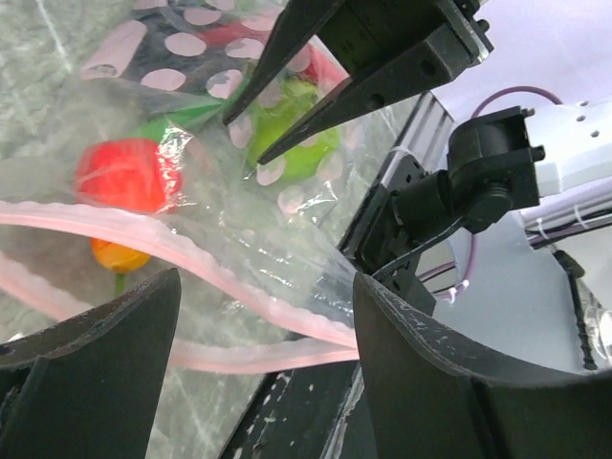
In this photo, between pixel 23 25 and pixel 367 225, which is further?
pixel 367 225

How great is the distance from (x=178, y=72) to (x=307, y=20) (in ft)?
0.331

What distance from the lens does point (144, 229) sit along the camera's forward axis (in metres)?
0.159

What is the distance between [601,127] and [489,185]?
0.287 feet

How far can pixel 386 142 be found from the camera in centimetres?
51.5

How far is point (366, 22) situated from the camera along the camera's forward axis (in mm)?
192

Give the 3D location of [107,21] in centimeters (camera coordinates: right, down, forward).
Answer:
(-15.4, -16.1, 31.0)

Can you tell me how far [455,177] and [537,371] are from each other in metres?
0.328

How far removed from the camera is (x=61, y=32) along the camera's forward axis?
0.281 metres

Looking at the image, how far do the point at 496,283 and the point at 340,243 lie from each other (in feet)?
0.944

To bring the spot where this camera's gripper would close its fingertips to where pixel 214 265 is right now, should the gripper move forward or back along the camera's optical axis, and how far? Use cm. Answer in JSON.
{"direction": "forward", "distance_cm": 2.4}

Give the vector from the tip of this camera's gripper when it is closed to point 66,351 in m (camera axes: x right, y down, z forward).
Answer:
(-0.030, 0.004, -0.076)

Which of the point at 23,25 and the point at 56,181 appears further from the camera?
the point at 23,25

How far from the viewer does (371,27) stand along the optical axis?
19.3 cm

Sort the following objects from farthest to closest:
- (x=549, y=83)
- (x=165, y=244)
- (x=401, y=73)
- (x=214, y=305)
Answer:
1. (x=549, y=83)
2. (x=214, y=305)
3. (x=401, y=73)
4. (x=165, y=244)

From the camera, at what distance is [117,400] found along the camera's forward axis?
91mm

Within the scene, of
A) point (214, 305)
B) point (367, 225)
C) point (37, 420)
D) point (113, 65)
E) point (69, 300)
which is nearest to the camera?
point (37, 420)

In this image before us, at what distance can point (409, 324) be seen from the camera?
95 mm

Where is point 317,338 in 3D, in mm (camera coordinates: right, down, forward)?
(6, 54, 206)

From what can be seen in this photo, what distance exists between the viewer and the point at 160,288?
0.122m

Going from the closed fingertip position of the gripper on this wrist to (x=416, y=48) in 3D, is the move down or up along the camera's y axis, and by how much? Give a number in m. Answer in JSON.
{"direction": "up", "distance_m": 0.094}

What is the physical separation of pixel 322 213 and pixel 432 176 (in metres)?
0.123

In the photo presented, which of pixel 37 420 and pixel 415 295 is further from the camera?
pixel 415 295

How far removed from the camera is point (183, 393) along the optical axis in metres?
0.246

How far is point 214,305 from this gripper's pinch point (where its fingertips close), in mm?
146

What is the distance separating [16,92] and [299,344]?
23.1 centimetres

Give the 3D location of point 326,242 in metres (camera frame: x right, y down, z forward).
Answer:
(0.018, 0.012, 0.372)
